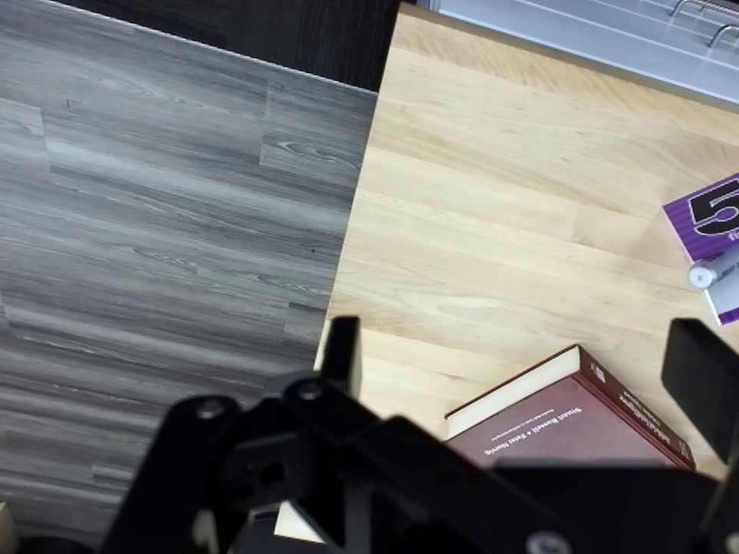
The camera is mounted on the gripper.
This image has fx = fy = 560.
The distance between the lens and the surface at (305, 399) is 4.4 in.
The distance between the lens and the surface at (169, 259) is 67.6 in.
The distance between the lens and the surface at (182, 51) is 51.7 in.
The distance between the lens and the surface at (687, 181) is 18.3 in.
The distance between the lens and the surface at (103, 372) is 82.2 in.
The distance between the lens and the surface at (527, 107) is 17.5 in.
